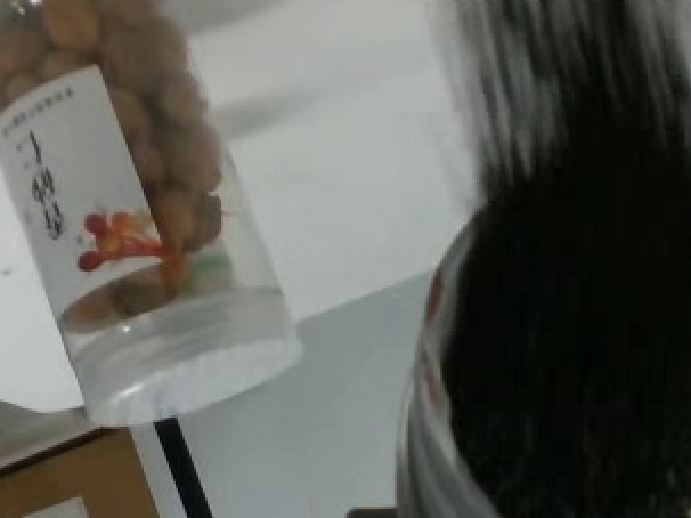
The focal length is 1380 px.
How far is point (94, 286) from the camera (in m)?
0.374
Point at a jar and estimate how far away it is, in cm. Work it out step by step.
Position in the image: (167, 302)
Opposite edges: (23, 224), (223, 153)
Apparent size = √((223 - 23)² + (224 - 153)²) = 212 px
True size ≈ 6.0 cm
Depth = focal length × true size / apparent size = 1380 × 6.0 / 212 = 39.1 cm
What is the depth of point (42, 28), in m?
0.384
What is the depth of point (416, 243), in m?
0.809
